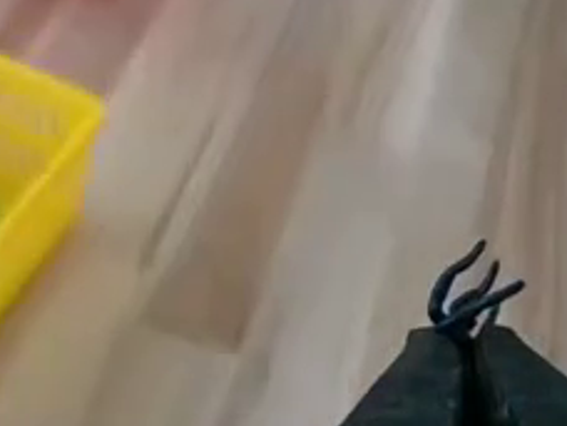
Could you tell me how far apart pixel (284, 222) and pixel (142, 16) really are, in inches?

Roughly 5.2 in in a straight line.

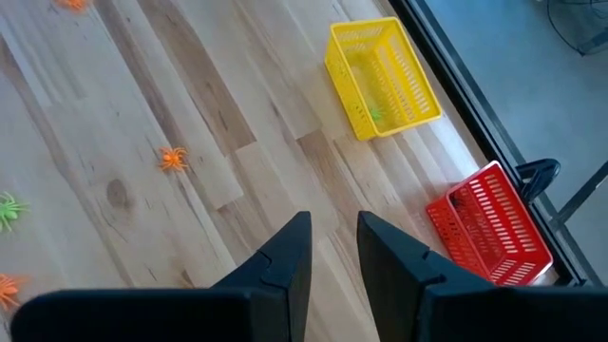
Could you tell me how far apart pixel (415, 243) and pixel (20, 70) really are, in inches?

Roughly 15.6 in in a straight line.

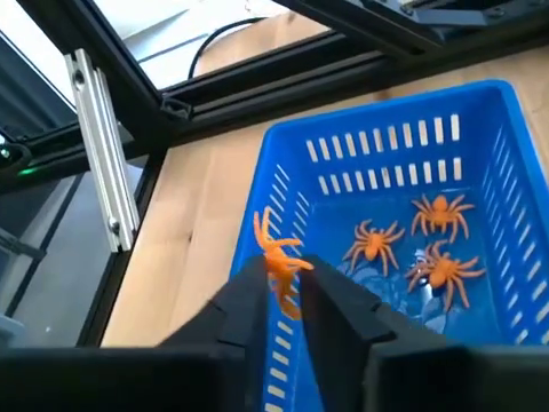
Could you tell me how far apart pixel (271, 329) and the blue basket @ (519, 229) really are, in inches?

Roughly 4.1 in in a straight line.

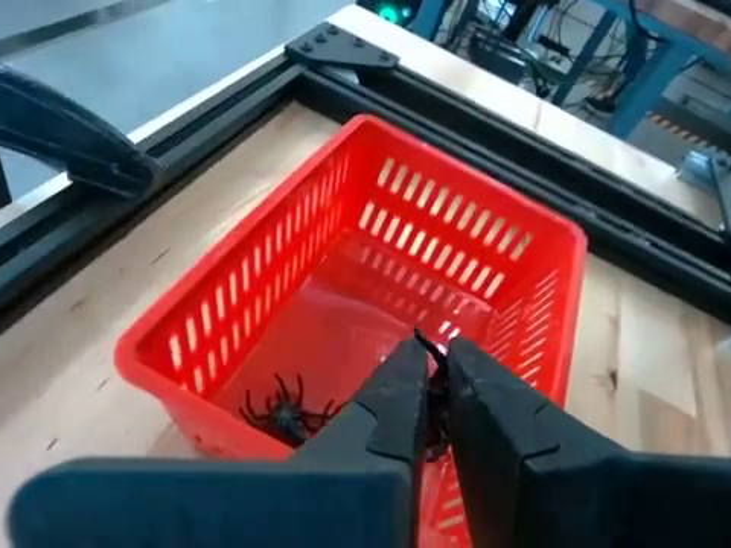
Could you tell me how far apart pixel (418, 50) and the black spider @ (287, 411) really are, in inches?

Roughly 13.9 in in a straight line.

